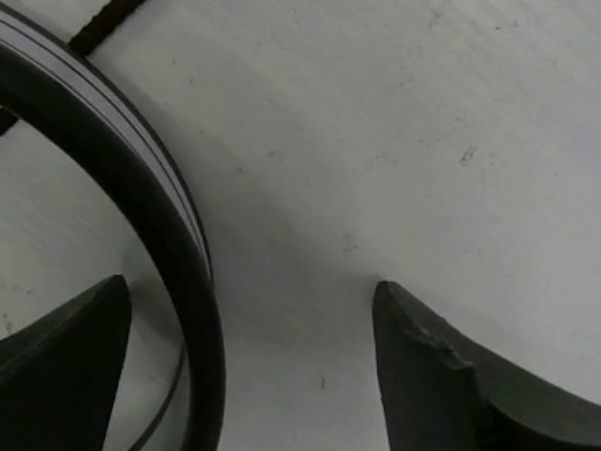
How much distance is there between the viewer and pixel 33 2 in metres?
0.124

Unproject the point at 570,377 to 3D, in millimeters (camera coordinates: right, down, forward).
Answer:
(67, 38, 161)

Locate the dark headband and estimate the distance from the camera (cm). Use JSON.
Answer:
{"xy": [145, 199], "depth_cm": 10.5}

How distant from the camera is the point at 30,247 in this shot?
0.147 meters

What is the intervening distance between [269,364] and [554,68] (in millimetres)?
93

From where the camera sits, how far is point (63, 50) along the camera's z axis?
125 mm

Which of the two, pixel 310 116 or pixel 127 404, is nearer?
pixel 310 116

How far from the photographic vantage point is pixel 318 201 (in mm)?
141

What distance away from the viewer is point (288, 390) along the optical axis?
16.3 centimetres

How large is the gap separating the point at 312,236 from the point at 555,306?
60mm

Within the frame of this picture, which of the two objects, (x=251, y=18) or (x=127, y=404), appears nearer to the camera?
(x=251, y=18)

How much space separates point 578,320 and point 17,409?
12.5cm

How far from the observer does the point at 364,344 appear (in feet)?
0.516

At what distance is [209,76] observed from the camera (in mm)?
130

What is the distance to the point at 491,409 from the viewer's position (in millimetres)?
79

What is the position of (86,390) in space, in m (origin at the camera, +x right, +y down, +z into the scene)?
(-0.037, 0.029, 0.110)
